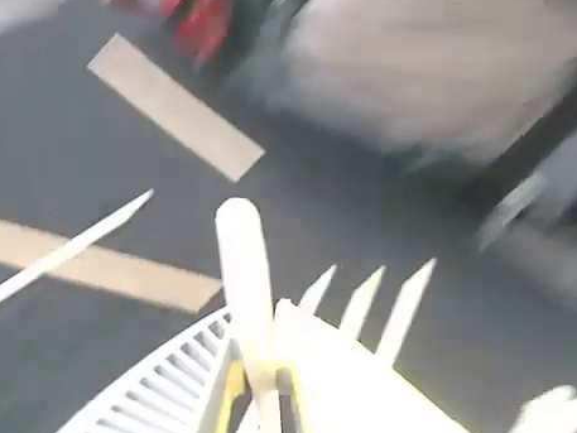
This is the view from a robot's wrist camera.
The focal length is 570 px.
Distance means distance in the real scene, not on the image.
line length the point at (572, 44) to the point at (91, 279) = 42.7 centimetres
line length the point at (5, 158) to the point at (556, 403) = 43.4 centimetres
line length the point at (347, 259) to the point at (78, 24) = 32.0 centimetres
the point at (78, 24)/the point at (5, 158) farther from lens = the point at (78, 24)
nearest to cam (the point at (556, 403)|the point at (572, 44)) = the point at (556, 403)
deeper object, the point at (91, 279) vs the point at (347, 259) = the point at (347, 259)
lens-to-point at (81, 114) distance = 45.8 centimetres
